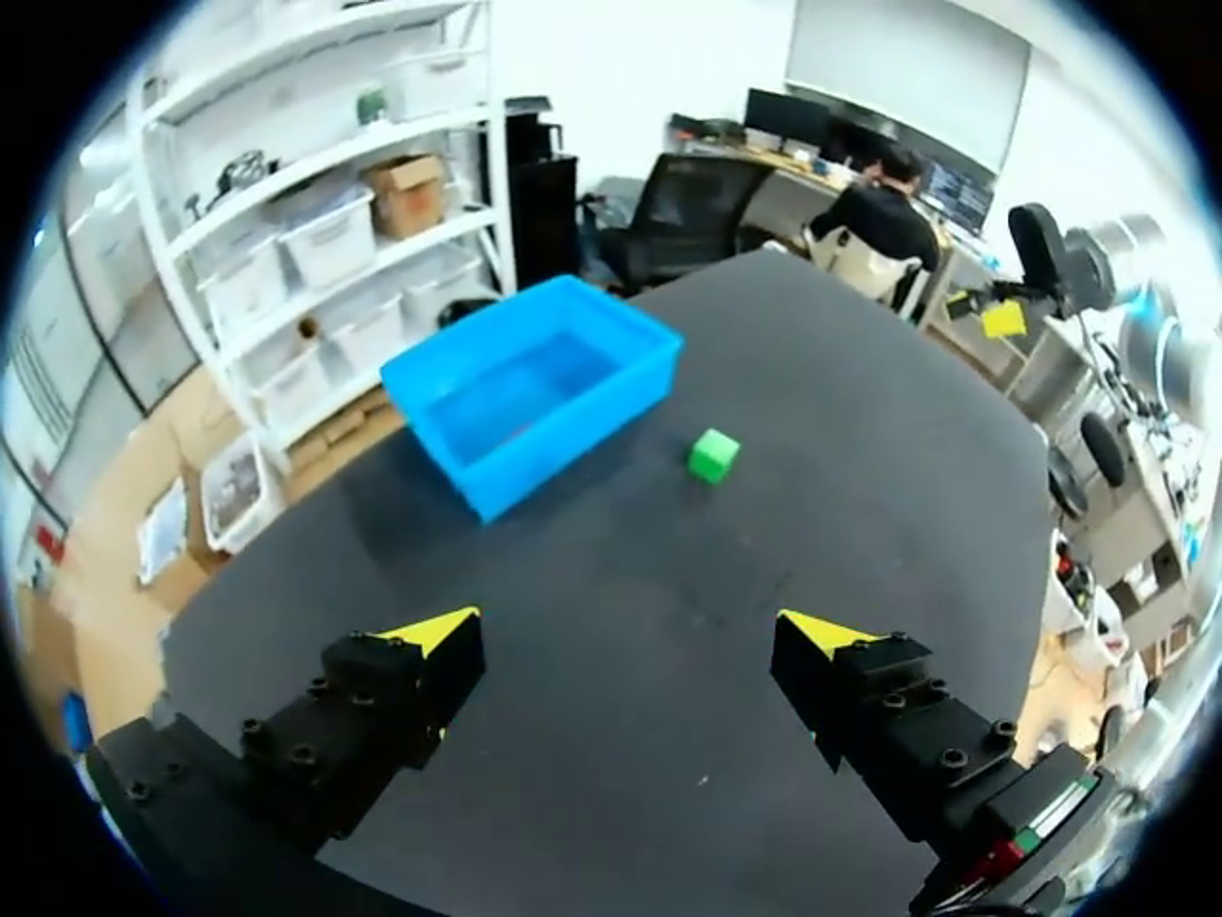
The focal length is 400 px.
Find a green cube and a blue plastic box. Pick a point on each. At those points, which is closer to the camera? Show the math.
Green cube: at (711, 459), depth ≈ 32.5 cm
Blue plastic box: at (516, 390), depth ≈ 39.0 cm
Compare the depths: 32.5 < 39.0
Closer: green cube
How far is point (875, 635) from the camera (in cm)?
26.3
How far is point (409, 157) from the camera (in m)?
0.94
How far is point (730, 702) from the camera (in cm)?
23.5
